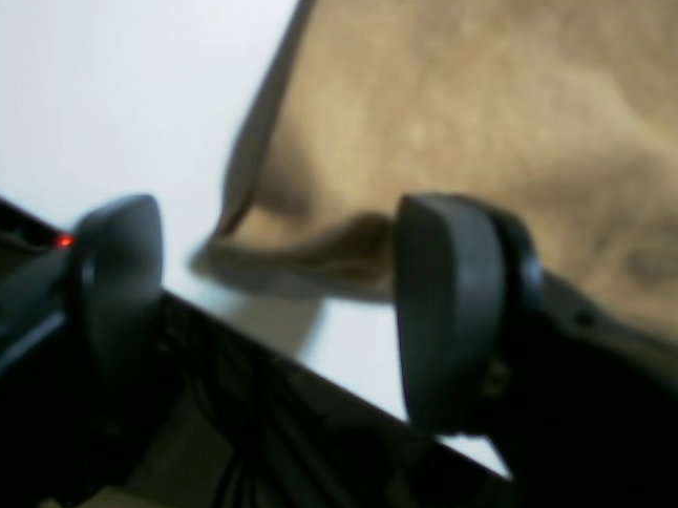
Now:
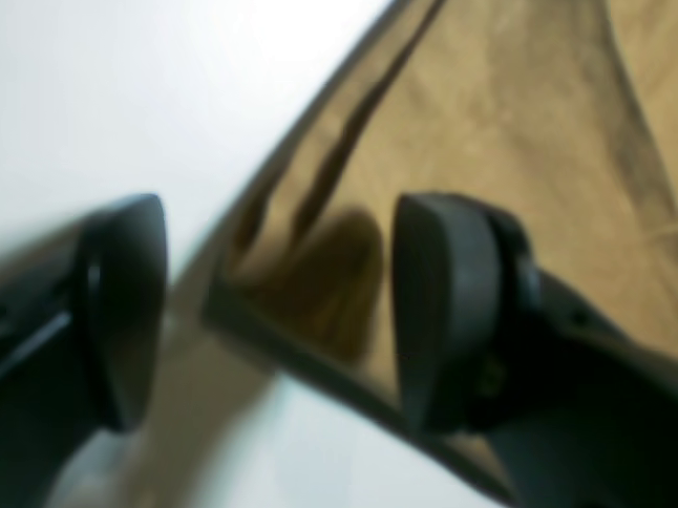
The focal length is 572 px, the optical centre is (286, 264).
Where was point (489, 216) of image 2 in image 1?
on the gripper
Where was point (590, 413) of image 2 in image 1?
on the gripper
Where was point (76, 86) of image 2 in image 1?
out of view
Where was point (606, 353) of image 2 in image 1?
on the gripper
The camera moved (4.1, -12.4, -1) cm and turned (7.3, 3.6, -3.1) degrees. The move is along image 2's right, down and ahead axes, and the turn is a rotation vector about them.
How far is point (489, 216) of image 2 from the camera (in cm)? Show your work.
Match in image 1: it moves with the camera, so can't triangulate
Estimated depth ≈ 8.7 cm
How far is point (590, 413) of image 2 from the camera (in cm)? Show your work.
Match in image 1: it moves with the camera, so can't triangulate
Estimated depth ≈ 7.1 cm
